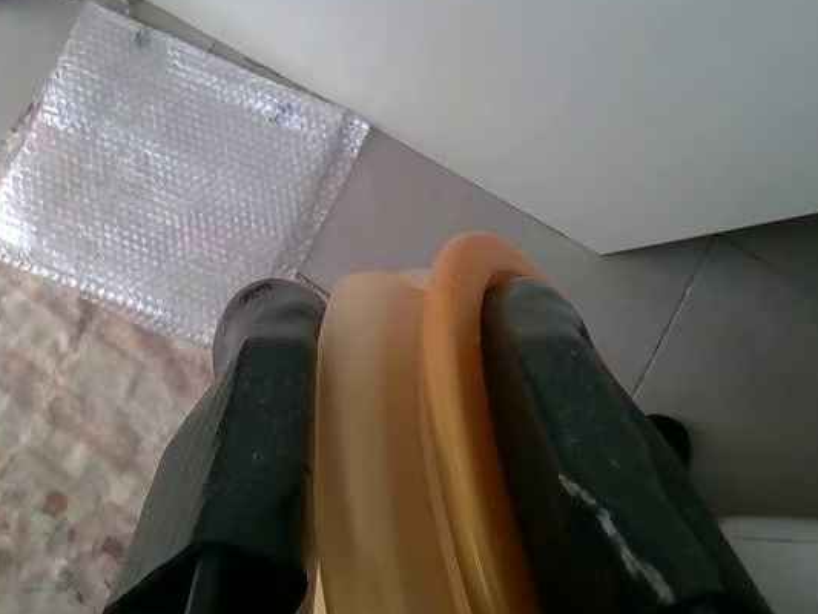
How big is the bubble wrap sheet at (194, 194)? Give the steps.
Real size ≈ 31.3 cm
Opposite edges: (30, 123), (309, 245)
Apparent size = √((309 - 30)² + (245 - 123)²) = 305 px
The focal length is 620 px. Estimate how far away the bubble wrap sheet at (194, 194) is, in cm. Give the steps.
Distance from the camera = focal length × real size / apparent size = 620 × 31.3 / 305 = 63.6 cm
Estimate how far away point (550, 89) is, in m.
0.399
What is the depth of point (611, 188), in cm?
49.3
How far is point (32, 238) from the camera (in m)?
0.626
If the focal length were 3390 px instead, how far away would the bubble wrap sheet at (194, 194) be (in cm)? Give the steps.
Distance from the camera = focal length × real size / apparent size = 3390 × 31.3 / 305 = 347.9 cm
